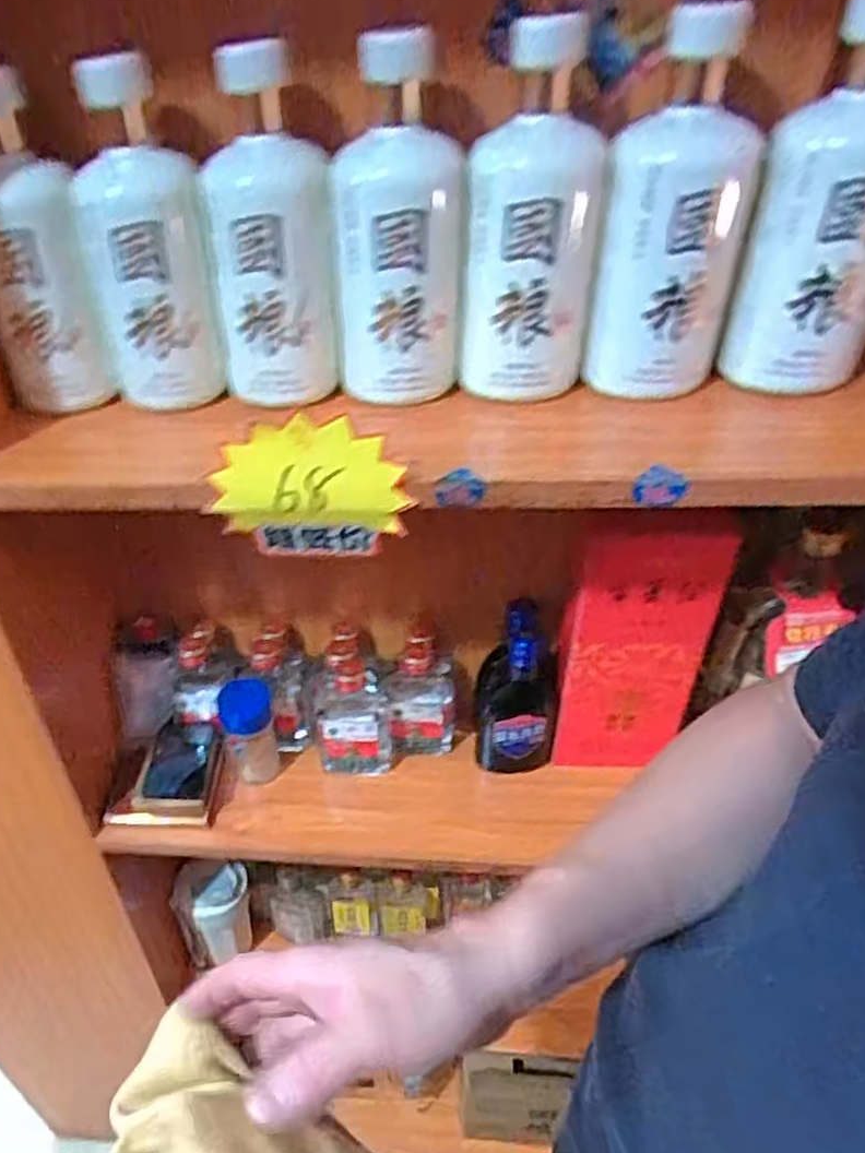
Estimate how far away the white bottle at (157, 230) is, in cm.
51.1
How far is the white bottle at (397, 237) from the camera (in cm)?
48.8
